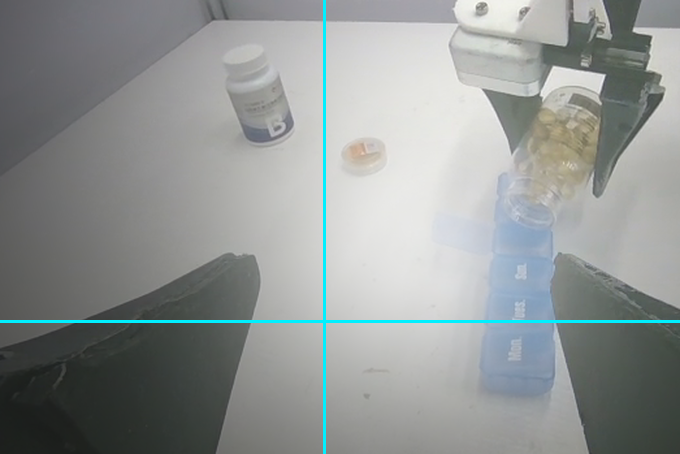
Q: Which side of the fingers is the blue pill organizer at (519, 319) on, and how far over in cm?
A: right 6.8 cm
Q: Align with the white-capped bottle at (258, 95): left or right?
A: left
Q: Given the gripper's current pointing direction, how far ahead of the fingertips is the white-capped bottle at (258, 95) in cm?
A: ~29.0 cm
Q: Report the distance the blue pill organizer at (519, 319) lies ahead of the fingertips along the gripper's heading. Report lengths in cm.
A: ~5.6 cm
